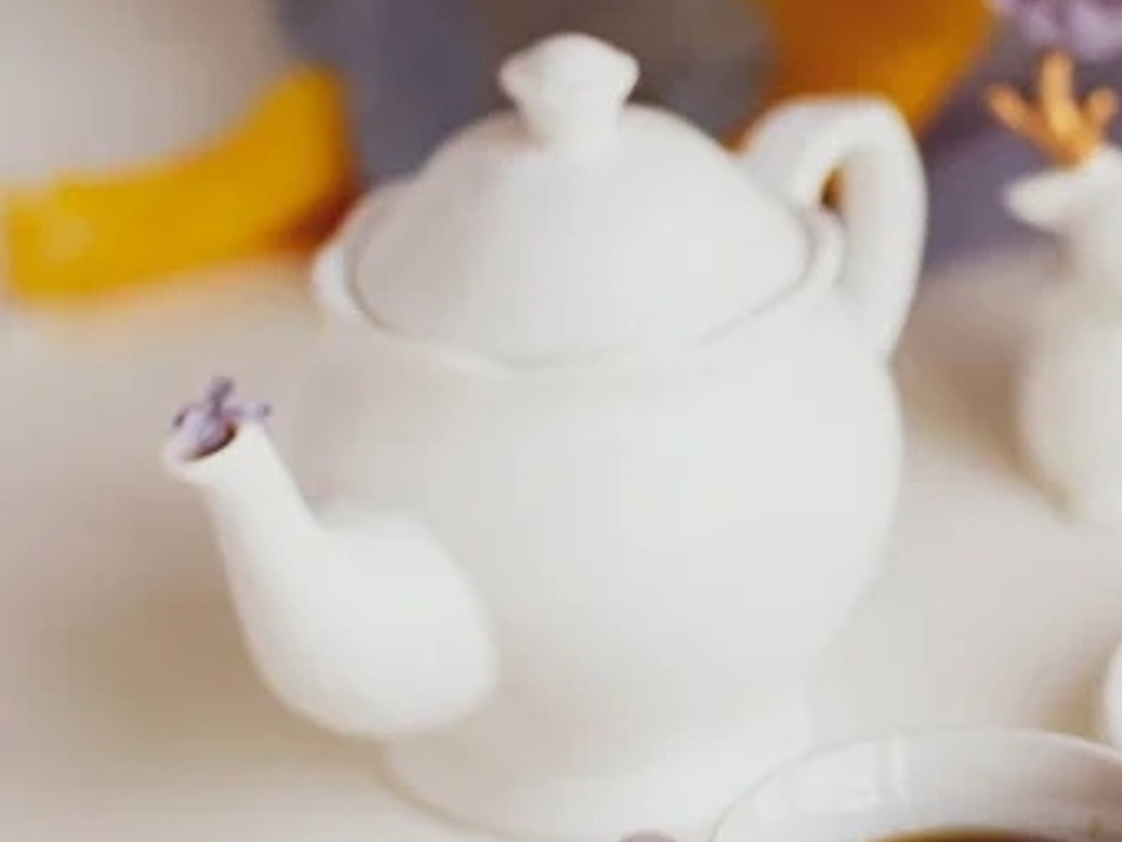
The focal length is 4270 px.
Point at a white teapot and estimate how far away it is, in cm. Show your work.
Position in the image: (582, 454)
Edges: (397, 777), (793, 104)
Apparent span = sqrt((793 - 397)^2 + (777 - 104)^2) = 781 px
Real span ≈ 15.0 cm
Depth = focal length * real span / apparent span = 4270 * 15.0 / 781 = 82.0 cm
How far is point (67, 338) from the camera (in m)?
1.068
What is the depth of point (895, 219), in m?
0.892
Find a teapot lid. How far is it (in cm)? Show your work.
Position in the image: (572, 222)
Edges: (351, 242), (793, 209)
Apparent span = sqrt((793 - 351)^2 + (242 - 209)^2) = 443 px
Real span ≈ 8.5 cm
Depth = focal length * real span / apparent span = 4270 * 8.5 / 443 = 81.9 cm
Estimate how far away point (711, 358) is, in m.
0.818
